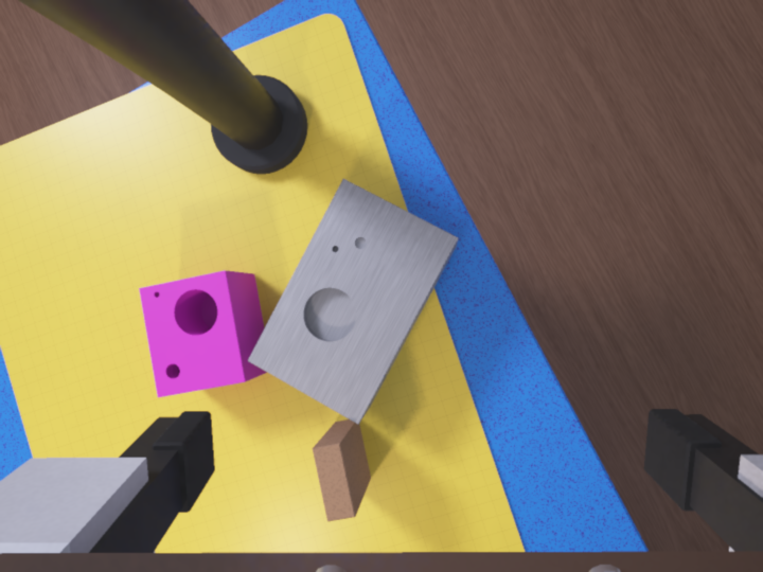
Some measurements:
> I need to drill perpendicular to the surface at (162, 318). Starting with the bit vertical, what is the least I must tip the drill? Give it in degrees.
0°
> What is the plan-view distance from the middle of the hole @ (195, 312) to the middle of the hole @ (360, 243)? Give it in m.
0.152 meters
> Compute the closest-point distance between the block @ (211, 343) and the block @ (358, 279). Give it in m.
0.006 meters
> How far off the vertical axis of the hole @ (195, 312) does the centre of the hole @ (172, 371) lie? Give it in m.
0.054 meters
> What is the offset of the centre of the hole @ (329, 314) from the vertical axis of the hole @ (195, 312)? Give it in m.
0.115 meters
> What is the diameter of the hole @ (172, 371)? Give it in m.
0.013 meters
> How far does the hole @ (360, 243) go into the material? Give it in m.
0.003 meters
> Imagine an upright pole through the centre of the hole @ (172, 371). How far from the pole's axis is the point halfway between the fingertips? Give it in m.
0.226 meters
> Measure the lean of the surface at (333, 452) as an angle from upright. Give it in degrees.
90°
